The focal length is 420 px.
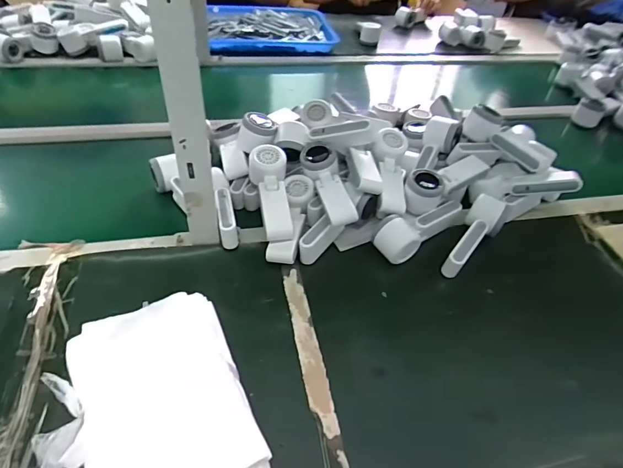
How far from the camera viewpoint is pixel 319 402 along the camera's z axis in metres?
0.467

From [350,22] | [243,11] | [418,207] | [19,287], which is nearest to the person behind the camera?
[19,287]

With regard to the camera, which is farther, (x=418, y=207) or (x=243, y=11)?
(x=243, y=11)

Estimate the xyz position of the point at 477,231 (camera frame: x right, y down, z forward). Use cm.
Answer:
(24.8, -0.4, 62.1)

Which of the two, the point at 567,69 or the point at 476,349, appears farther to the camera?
the point at 567,69

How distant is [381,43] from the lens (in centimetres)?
146.4

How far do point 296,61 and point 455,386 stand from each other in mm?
960

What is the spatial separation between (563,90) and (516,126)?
1.488ft

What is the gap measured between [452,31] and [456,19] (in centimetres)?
20.1

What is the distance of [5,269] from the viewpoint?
56.2cm

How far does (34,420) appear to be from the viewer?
0.426 m

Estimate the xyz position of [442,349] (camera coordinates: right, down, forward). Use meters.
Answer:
(0.188, 0.166, 0.595)

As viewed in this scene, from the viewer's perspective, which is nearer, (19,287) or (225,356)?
(225,356)

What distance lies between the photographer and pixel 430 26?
1557mm

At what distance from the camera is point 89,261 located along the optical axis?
56.3 centimetres

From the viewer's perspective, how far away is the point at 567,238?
709mm

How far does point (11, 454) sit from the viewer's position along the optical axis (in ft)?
1.330

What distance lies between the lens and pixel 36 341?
1.601 ft

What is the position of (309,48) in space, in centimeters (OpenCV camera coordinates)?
(-0.7, -53.0, 118.7)

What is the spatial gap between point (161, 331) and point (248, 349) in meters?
0.102

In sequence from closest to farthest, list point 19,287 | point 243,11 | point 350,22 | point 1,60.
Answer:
1. point 19,287
2. point 1,60
3. point 243,11
4. point 350,22

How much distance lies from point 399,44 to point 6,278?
1355mm

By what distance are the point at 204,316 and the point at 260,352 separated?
0.259ft
